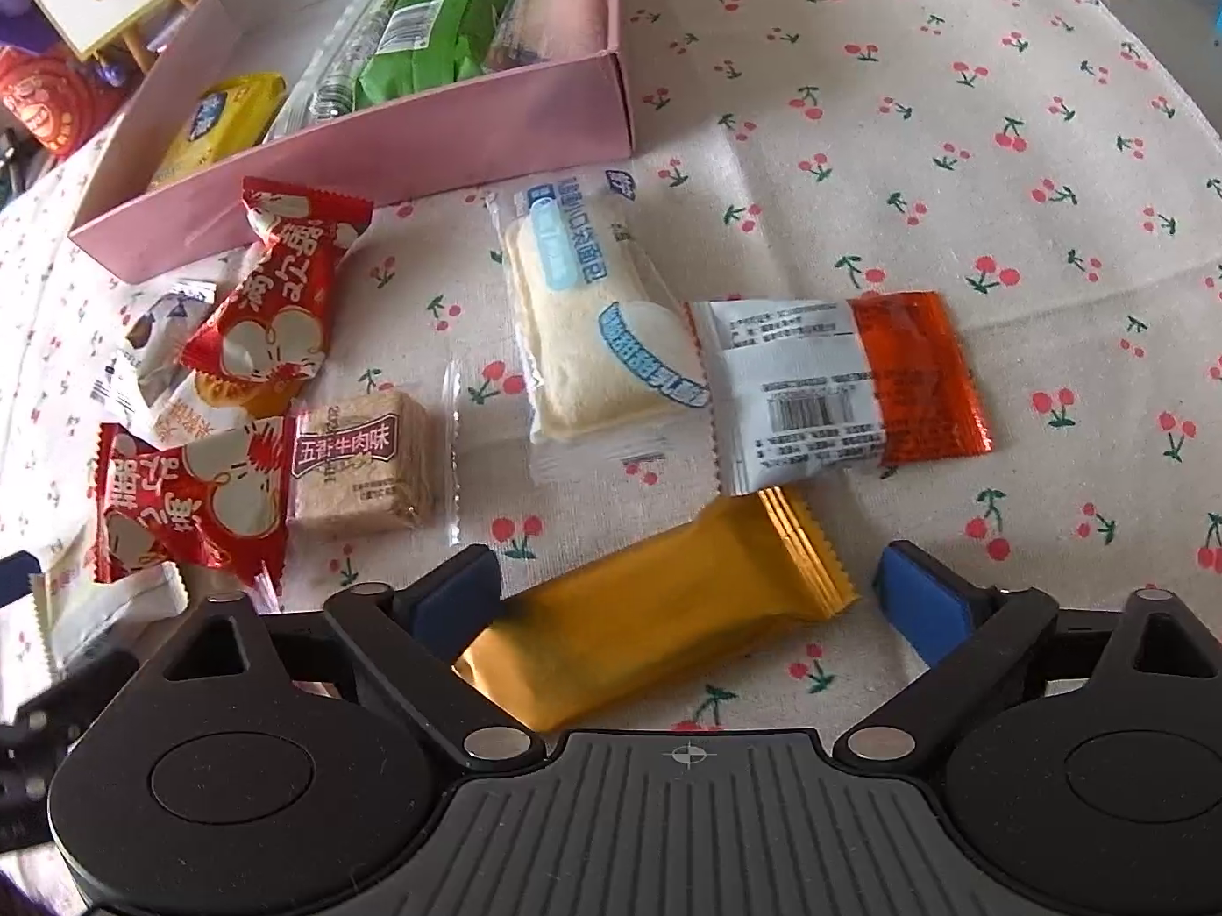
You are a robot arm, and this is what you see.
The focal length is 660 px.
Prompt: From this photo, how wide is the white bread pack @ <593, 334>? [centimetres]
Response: 4.3

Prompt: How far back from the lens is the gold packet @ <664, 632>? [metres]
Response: 0.141

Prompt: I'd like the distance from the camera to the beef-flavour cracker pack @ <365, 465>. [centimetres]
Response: 15.4

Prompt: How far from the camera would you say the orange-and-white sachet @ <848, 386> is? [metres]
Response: 0.157

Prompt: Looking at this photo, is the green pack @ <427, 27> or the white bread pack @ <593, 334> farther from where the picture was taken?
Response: green pack

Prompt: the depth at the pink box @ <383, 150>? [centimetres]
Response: 18.9

